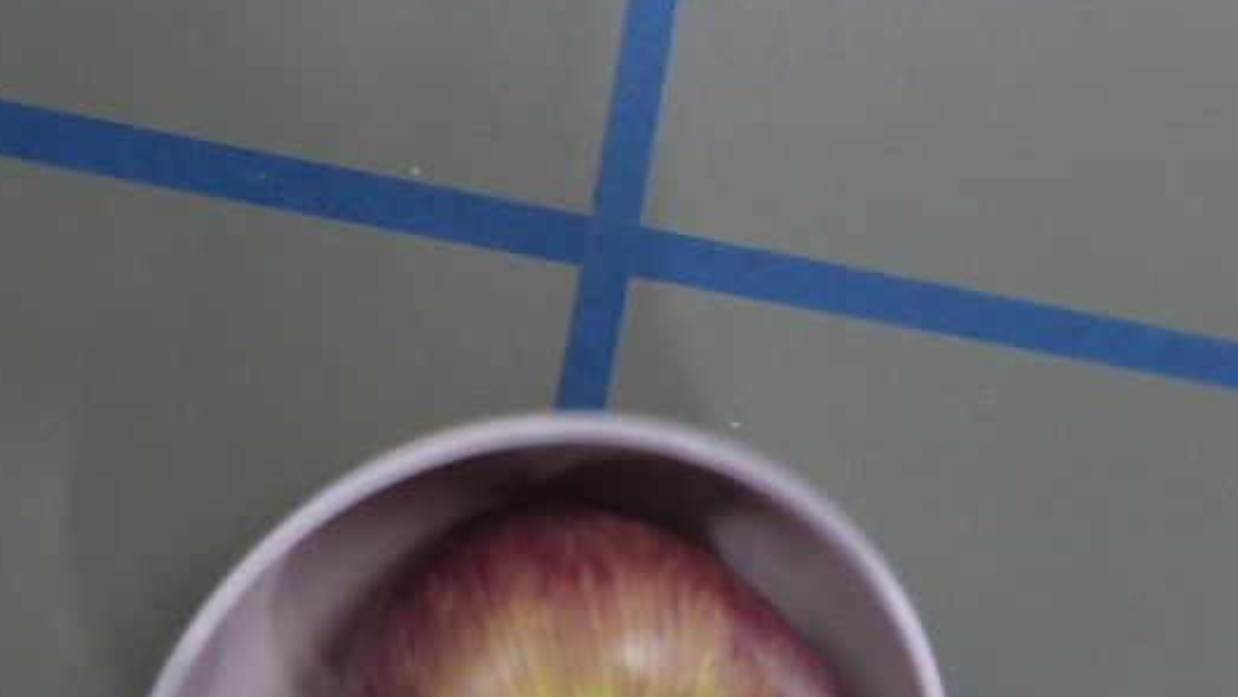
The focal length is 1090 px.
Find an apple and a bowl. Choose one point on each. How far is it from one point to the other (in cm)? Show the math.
Apple: pixel (570, 639), depth ≈ 16.1 cm
Bowl: pixel (275, 655), depth ≈ 18.1 cm
Offset across the image ≈ 5.0 cm
Depth offset = 18.1 - 16.1 = 2.0 cm
Distance = sqrt(offset across the image^2 + depth offset^2) = sqrt(5.0^2 + 2.0^2) = 5.4 cm
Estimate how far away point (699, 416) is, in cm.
21.6
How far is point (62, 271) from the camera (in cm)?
19.8
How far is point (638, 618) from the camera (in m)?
0.164
